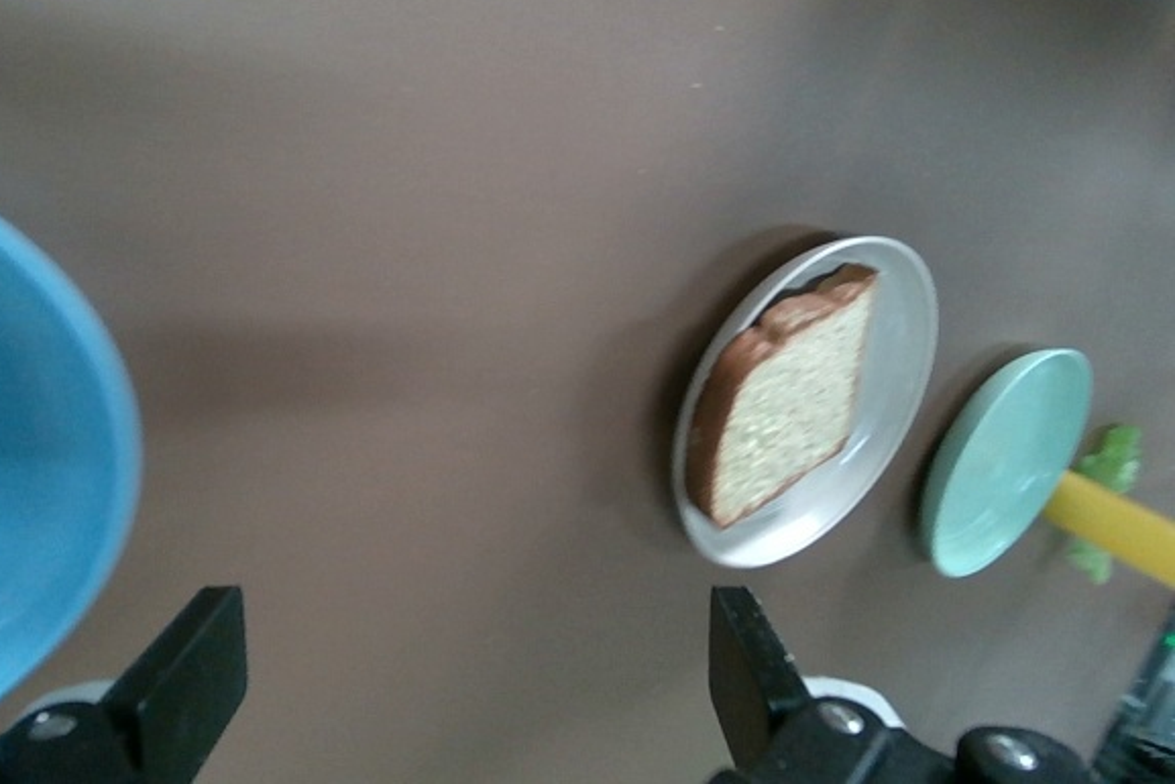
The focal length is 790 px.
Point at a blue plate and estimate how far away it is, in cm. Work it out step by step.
Position in the image: (1009, 446)
Edge pixels: (937, 567), (1068, 349)
Size in pixels = sqrt((1068 - 937)**2 + (567 - 349)**2) = 254 px
Physical size ~ 19.6 cm
Depth = focal length * physical size / size in pixels = 790 * 19.6 / 254 = 61.0 cm
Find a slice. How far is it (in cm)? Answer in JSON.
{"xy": [774, 412], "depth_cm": 37.8}
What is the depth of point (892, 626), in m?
0.66
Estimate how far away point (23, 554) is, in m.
0.24
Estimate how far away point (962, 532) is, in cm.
64.5
